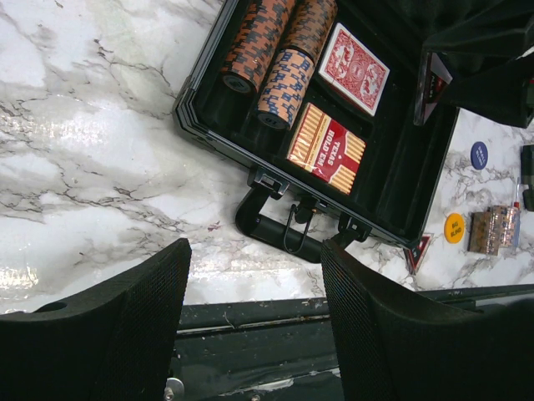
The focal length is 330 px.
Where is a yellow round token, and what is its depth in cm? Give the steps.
Pixel: (455, 227)
Edge pixels: (454, 213), (454, 242)
Apparent size = 242 - 213 = 29 px
Real size ≈ 4.7 cm
Depth = focal length · real size / apparent size = 330 · 4.7 / 29 = 53.5 cm
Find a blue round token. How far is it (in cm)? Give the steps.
Pixel: (479, 150)
Edge pixels: (479, 141), (479, 170)
Apparent size = 170 - 141 = 29 px
Real size ≈ 4.8 cm
Depth = focal length · real size / apparent size = 330 · 4.8 / 29 = 54.6 cm
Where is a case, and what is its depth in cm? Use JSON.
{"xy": [386, 206], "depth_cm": 41.9}
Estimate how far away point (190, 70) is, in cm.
30.1
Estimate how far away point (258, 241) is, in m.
0.35
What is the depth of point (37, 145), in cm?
24.7
